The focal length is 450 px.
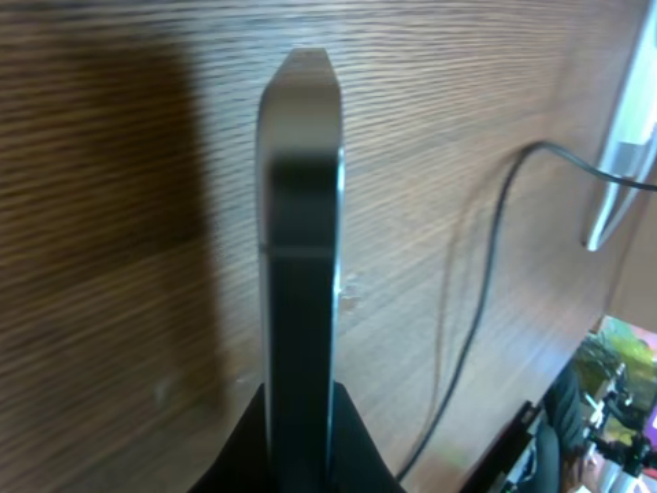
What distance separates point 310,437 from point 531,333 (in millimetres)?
451

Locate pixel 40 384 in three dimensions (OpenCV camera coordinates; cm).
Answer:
(-6.5, 3.1, 9.6)

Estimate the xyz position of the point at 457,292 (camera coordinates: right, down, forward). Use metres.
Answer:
(0.076, 0.027, 0.266)

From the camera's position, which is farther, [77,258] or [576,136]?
[576,136]

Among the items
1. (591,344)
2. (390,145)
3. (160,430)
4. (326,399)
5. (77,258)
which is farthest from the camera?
(591,344)

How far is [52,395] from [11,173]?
0.172 ft

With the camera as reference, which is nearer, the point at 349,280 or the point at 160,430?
the point at 160,430

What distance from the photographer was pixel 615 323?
223.2 centimetres

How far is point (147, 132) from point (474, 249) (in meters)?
0.210

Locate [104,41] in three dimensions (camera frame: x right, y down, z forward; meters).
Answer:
(-0.043, -0.040, 0.083)

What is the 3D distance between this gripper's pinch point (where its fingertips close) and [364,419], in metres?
0.148

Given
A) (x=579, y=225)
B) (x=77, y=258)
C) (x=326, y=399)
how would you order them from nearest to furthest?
(x=326, y=399) < (x=77, y=258) < (x=579, y=225)

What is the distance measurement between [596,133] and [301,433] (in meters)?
0.399

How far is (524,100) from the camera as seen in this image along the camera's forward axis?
24.2cm

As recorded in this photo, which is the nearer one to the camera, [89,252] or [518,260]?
[89,252]

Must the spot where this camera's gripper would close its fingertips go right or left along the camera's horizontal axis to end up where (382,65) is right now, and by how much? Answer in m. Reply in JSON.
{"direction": "right", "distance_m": 0.024}

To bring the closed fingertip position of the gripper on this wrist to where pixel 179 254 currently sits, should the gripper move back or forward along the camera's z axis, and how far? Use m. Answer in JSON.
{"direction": "forward", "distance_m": 0.018}

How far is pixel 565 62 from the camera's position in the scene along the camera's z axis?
0.268 metres

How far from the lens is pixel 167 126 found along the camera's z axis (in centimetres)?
9.9

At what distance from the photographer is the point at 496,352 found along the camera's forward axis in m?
0.381

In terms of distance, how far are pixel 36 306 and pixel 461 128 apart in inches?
6.98

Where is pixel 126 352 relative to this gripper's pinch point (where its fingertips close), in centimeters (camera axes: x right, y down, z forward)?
(-4.5, -0.7, 1.5)

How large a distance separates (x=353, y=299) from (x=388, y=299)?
28 millimetres

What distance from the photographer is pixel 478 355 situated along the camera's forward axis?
0.343 meters

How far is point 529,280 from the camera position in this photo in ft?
1.237

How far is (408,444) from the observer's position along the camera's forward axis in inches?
11.64

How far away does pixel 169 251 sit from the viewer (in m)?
0.110
